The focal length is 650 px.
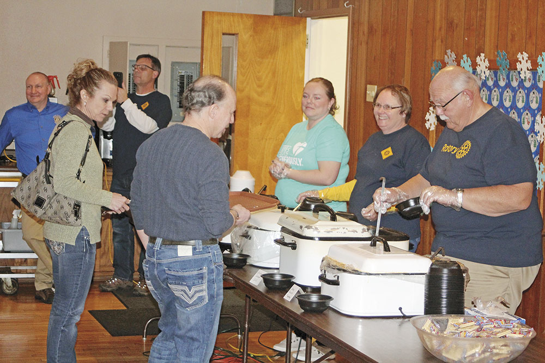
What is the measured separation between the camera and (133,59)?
709 cm

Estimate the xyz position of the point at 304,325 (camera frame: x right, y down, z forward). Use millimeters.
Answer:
(105, 464, 2094)

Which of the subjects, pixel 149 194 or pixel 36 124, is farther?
pixel 36 124

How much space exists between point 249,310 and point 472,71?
196 centimetres

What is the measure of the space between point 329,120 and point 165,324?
1.68 meters

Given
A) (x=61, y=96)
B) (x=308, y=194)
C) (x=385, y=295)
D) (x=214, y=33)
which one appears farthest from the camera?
(x=61, y=96)

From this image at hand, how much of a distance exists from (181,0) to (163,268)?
5.39 m

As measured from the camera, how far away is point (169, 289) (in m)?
2.26

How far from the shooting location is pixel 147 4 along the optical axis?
698 centimetres

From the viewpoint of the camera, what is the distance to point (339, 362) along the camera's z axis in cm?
355

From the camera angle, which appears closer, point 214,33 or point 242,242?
point 242,242

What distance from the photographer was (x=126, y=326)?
4168 mm

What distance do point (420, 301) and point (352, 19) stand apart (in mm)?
3522

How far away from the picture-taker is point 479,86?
261 centimetres

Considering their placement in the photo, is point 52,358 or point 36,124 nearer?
point 52,358

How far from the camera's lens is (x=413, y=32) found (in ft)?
14.4

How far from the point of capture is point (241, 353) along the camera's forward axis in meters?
3.73

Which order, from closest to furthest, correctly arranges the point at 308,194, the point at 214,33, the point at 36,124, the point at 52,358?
the point at 52,358
the point at 308,194
the point at 36,124
the point at 214,33

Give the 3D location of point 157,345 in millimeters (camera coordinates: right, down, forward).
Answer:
(-416, 597, 2352)

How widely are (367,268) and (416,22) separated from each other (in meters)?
2.80

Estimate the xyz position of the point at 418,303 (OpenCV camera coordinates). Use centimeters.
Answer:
(46, 39, 206)

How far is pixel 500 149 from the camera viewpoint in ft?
7.89

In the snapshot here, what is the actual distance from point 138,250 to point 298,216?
9.90ft
